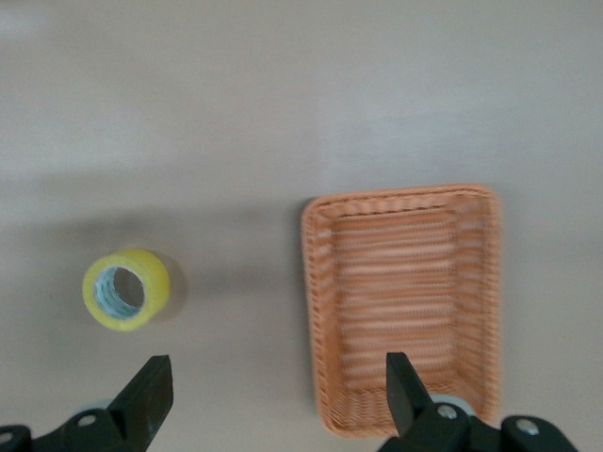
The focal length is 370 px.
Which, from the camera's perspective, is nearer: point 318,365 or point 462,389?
point 318,365

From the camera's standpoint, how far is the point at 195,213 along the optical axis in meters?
0.53

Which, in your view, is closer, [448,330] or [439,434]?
[439,434]

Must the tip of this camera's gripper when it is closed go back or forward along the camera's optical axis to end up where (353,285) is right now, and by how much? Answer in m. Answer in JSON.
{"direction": "forward", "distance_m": 0.369}

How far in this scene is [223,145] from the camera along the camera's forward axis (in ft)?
1.69

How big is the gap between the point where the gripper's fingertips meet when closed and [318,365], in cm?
35.7

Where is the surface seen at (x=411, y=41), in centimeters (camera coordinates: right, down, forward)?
(14.3, -24.7, 48.1)

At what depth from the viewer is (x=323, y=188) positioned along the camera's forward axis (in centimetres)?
51.5

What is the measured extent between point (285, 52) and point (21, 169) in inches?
16.69

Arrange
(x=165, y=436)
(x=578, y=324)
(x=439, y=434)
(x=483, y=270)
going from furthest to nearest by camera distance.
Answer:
1. (x=165, y=436)
2. (x=578, y=324)
3. (x=483, y=270)
4. (x=439, y=434)

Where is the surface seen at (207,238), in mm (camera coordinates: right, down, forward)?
(-141, 16, 536)

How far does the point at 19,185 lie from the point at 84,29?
24.7 centimetres

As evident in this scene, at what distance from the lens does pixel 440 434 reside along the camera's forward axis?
94 mm

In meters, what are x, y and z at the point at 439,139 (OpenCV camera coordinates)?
(0.186, -0.120, 0.497)

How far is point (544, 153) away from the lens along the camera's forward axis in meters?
0.49

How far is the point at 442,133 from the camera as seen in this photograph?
49.6 centimetres

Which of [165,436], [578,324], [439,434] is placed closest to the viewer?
[439,434]

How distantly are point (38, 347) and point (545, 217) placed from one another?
0.79m

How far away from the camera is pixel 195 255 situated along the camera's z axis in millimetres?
541

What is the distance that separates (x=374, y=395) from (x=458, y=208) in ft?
1.00

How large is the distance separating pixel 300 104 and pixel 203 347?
389mm

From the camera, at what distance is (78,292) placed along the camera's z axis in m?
0.56

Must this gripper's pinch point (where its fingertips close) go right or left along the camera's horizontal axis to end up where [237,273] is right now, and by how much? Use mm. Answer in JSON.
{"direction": "left", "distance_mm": 87}

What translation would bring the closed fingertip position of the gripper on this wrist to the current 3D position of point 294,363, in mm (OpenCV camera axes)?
(-4, 148, 391)

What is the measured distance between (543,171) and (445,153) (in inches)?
5.36

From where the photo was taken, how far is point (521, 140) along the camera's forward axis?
19.34 inches

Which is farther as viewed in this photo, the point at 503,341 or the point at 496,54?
the point at 503,341
